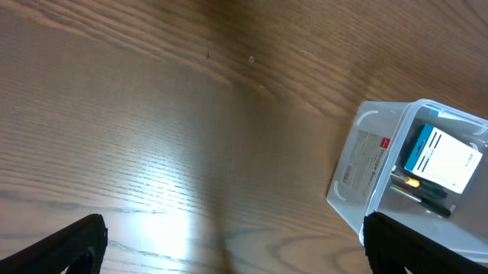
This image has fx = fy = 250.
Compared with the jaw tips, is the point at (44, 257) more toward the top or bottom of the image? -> bottom
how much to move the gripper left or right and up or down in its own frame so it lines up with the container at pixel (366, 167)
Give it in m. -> 0.151 m to the right, then 0.098 m down
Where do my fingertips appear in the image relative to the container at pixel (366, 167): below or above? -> below
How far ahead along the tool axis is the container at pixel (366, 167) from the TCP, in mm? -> 191 mm
